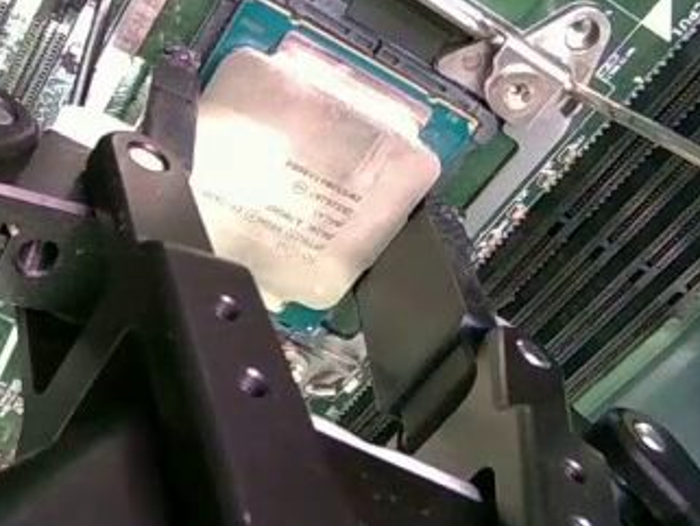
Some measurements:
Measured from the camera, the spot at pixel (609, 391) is 19.2 cm away.
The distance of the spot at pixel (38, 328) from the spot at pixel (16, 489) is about 4.4 cm.
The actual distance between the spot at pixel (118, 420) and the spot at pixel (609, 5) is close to 10.8 cm.
